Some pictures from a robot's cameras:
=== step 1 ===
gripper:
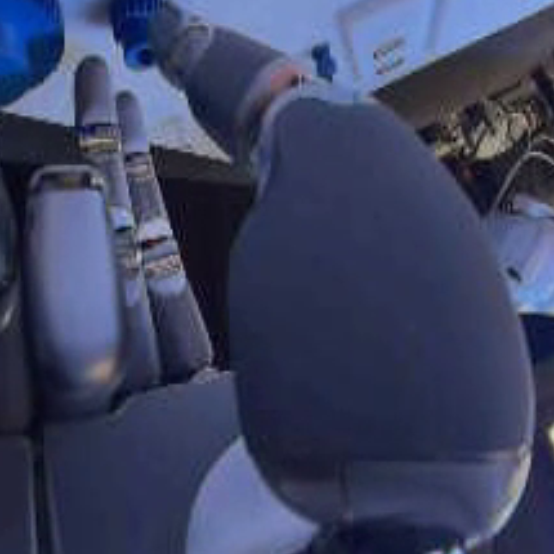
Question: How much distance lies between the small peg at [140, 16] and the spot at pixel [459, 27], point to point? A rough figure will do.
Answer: 25 cm

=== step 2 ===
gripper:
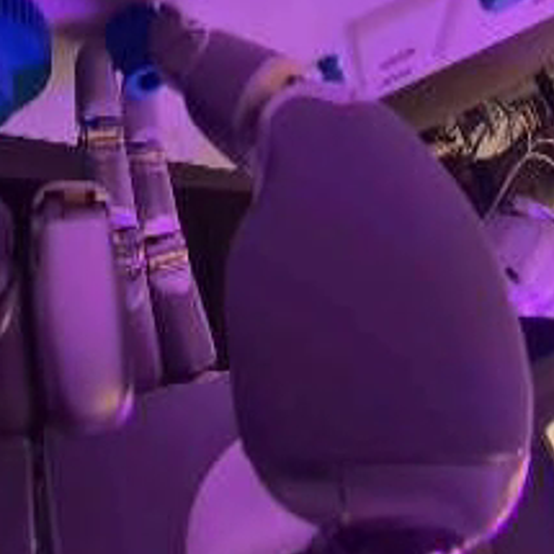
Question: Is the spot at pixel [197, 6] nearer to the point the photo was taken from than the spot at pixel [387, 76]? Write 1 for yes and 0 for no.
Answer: 1

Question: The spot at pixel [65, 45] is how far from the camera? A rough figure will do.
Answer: 9 cm

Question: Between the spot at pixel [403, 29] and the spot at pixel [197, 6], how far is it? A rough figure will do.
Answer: 12 cm

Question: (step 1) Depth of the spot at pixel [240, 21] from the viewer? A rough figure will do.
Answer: 14 cm

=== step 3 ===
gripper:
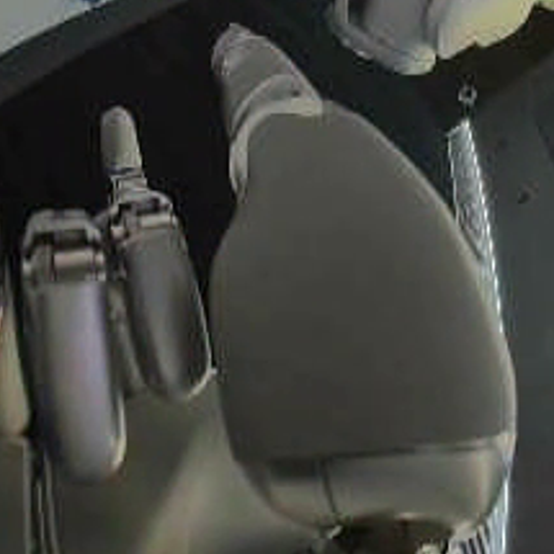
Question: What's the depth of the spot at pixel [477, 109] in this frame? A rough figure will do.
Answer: 241 cm

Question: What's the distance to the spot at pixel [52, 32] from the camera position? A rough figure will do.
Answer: 24 cm

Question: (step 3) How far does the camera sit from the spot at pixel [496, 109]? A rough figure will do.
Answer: 227 cm

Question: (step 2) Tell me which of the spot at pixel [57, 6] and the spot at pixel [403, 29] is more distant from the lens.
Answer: the spot at pixel [403, 29]

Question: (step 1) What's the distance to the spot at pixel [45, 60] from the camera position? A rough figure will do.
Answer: 10 cm

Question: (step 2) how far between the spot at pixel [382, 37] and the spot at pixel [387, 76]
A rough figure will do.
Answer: 7 cm

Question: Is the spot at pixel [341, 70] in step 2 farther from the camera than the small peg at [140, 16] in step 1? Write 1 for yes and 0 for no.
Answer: 1

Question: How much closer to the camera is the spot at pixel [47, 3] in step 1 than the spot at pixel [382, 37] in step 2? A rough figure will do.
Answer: 9 cm

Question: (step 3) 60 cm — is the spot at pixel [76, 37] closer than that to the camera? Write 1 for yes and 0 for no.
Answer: 1

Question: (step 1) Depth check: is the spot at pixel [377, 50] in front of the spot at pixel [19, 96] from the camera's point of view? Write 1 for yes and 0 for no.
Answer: 0

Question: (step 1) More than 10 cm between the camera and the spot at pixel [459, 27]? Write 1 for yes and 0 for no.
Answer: 1

